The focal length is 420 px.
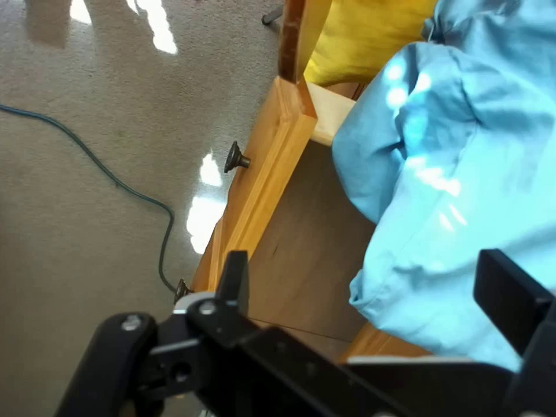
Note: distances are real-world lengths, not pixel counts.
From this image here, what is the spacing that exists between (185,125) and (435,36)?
0.848m

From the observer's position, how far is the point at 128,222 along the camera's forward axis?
4.060 feet

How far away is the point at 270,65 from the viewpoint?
0.994 m

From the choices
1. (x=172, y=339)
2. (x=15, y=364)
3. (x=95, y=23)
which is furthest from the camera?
(x=15, y=364)

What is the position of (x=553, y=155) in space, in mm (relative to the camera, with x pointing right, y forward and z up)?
(140, 213, 27)

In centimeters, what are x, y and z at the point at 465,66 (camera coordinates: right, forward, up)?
(10.7, 24.1, 8.1)

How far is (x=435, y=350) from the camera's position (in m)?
0.240

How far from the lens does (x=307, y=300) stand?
58.1 cm

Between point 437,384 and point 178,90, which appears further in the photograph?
point 178,90

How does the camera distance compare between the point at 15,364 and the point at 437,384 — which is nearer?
the point at 437,384

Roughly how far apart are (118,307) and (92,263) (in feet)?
0.650

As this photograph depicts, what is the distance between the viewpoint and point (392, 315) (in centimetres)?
23.4

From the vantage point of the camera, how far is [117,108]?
40.70 inches

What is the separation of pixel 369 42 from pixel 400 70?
22.2 centimetres

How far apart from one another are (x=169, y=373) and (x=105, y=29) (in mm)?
979

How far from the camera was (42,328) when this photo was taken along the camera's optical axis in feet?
4.776

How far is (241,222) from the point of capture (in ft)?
1.186

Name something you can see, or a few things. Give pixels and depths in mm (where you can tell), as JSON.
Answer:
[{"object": "cloth", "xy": [491, 202], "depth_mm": 220}, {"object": "dark cable", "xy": [21, 112]}, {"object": "pulled-out drawer", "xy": [311, 242], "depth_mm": 519}]
